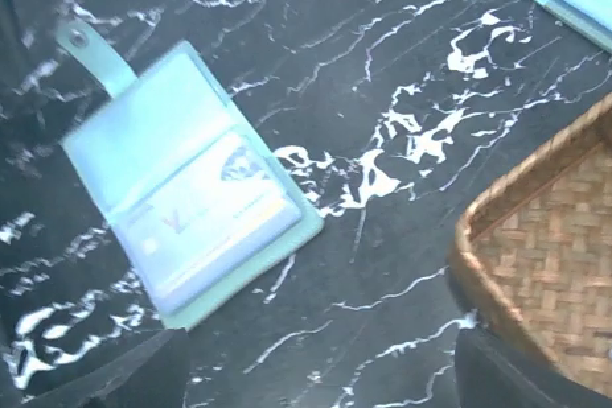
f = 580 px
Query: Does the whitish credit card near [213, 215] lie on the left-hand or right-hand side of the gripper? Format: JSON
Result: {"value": "left"}
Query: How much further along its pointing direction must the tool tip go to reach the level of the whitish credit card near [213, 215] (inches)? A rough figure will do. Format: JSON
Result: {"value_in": 5}
